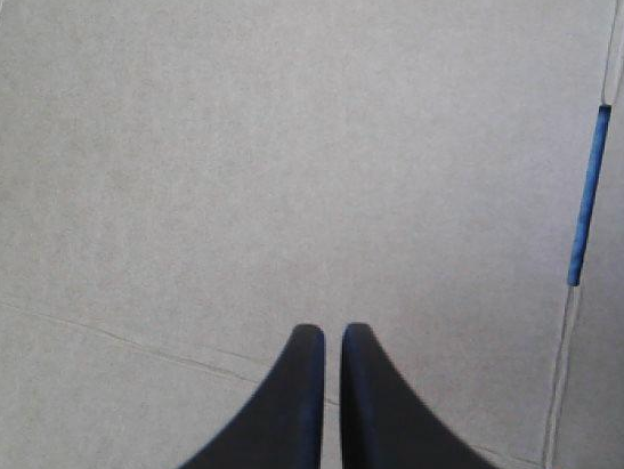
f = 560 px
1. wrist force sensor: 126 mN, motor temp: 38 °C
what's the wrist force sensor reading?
126 mN
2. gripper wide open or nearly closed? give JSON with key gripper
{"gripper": "nearly closed"}
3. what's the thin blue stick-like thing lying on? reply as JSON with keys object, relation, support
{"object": "thin blue stick-like thing", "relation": "on", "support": "plain grey surface"}
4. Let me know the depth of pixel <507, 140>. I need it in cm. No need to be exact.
20 cm.
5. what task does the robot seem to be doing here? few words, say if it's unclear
unclear, maybe approaching something to pick up
